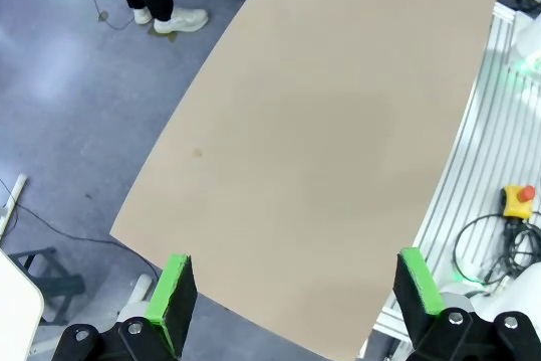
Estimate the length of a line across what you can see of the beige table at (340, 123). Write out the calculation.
True size ≈ 59.5 cm
Edge pixels: (208, 57), (441, 173)
Size in the image = √((441 − 208)² + (173 − 57)²) = 260 px
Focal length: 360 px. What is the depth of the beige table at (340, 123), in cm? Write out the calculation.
Depth = focal length × true size / size in the image = 360 × 59.5 / 260 = 82.4 cm
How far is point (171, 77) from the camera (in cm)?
180.7
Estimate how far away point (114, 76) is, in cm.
182.8
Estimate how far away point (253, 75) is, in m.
0.814
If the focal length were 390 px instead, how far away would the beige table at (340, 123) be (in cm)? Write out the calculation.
Depth = focal length × true size / size in the image = 390 × 59.5 / 260 = 89.2 cm
